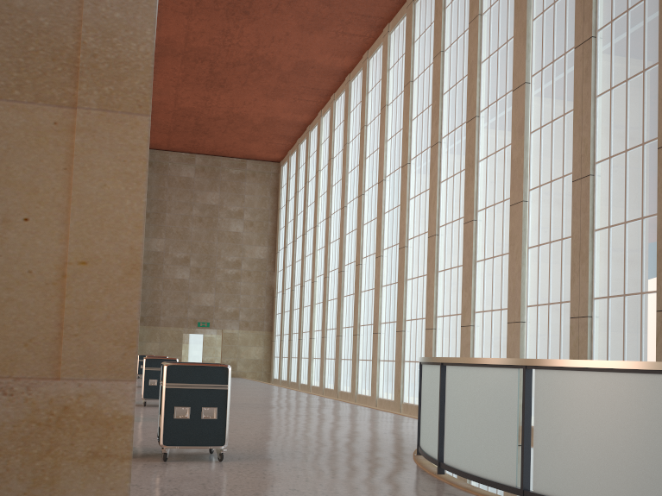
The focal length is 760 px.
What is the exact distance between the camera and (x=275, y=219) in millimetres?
61707

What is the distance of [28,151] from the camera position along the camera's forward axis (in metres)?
5.86

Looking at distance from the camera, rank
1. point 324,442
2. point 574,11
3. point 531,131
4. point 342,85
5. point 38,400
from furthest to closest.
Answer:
point 342,85
point 531,131
point 574,11
point 324,442
point 38,400

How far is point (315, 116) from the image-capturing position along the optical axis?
50216mm

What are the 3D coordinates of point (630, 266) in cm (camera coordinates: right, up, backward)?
(679, -43, -1722)

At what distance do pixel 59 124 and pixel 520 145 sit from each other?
1840 cm

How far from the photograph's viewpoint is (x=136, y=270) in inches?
233

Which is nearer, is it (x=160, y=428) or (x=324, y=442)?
(x=160, y=428)

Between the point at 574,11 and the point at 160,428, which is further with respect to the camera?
the point at 574,11

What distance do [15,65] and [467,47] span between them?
2334 centimetres

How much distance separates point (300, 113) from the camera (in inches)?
1962

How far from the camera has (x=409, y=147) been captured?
32251 mm

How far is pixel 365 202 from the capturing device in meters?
38.3

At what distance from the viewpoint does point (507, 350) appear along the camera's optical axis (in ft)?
73.0

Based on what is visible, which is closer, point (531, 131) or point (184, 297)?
point (531, 131)

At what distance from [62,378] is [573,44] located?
716 inches

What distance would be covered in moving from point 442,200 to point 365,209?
10.00m

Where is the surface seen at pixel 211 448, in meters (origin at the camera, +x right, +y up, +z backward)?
(-2.03, -3.40, -12.73)

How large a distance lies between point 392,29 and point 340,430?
2319 cm

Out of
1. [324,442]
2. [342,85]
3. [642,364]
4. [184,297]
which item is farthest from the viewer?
[184,297]

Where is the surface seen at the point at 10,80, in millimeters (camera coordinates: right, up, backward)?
(-2402, 1249, -5896)

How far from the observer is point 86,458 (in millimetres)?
5628

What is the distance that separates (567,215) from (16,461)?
17.0 m
